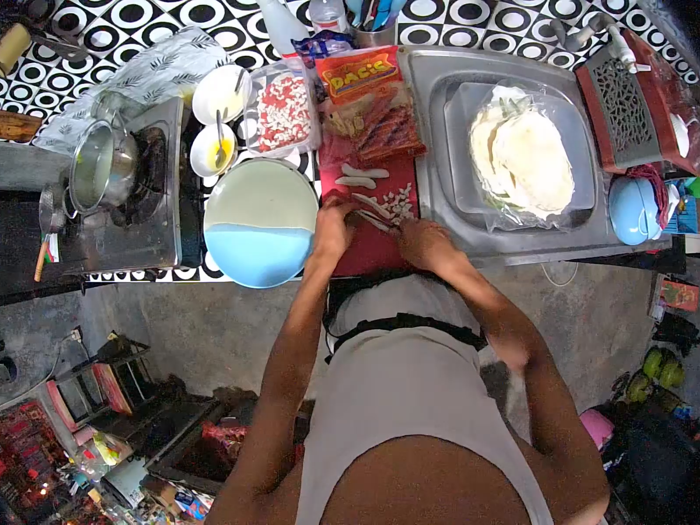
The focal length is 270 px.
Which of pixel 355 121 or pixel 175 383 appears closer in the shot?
pixel 355 121

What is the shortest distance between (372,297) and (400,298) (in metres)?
0.054

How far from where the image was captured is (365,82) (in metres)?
0.392

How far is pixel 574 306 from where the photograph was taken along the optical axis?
1.186m

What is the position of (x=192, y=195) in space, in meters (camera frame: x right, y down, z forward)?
(-0.356, -0.152, 0.521)

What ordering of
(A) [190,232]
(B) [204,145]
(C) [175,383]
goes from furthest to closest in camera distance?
(C) [175,383] → (A) [190,232] → (B) [204,145]

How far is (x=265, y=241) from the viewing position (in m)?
0.524

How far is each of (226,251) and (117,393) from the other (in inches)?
62.95

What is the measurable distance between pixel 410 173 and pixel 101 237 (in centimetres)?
75.2

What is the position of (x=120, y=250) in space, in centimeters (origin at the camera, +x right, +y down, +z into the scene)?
(-53.9, -2.3, 46.3)

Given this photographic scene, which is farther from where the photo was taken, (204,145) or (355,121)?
(204,145)

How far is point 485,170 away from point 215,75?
0.613 metres

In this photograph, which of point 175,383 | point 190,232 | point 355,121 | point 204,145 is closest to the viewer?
point 355,121

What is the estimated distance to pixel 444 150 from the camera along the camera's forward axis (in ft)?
1.895

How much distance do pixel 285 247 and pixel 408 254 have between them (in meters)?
0.244

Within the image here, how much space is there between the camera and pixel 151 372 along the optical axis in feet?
4.643

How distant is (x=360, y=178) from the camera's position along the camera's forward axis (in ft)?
1.625

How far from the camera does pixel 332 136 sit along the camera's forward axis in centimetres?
47.5

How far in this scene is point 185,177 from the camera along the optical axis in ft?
1.684

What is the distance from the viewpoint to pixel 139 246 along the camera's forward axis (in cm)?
45.6

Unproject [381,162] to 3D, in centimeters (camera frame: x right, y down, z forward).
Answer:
(6.0, -18.8, 48.1)

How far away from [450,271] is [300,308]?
227mm
